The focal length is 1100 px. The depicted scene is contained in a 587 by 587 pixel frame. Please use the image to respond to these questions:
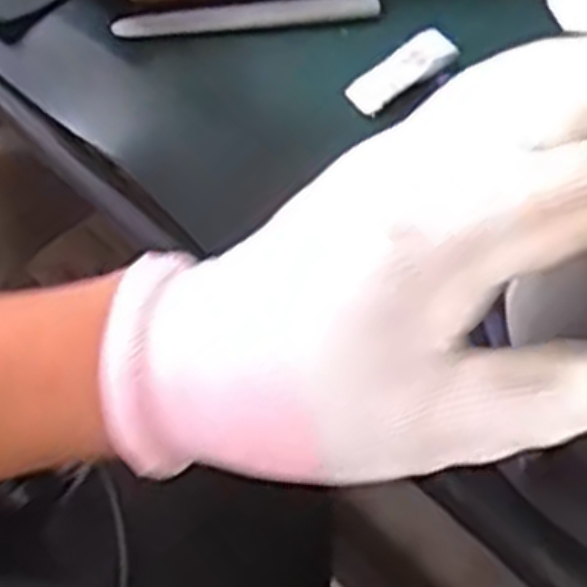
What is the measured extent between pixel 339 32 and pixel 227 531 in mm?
302

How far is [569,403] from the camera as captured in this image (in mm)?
266

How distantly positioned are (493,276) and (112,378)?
10.5 centimetres

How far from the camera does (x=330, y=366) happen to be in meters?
0.267

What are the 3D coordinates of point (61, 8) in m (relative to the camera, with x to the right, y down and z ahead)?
(-0.116, -0.142, 0.543)

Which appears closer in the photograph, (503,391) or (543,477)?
(503,391)

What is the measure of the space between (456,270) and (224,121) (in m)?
0.314

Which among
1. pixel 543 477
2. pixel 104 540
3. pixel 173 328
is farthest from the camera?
pixel 104 540

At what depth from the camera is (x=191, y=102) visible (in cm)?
54.7

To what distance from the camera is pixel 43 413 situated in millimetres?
299

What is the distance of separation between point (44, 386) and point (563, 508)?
0.219 metres

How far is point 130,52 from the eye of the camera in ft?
1.793

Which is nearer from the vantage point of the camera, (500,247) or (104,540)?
(500,247)

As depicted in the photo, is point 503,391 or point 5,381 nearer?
point 503,391

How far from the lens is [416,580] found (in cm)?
112.9

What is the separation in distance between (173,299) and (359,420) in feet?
0.207

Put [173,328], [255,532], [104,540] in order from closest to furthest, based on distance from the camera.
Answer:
1. [173,328]
2. [104,540]
3. [255,532]

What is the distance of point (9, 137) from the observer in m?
1.257

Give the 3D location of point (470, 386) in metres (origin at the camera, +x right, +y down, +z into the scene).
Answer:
(0.042, 0.022, 0.264)

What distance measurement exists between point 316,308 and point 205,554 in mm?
415

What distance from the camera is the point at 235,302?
0.942ft

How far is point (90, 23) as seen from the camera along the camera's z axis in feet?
1.787

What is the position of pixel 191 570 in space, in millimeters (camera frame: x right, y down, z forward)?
(-57, 154, 637)
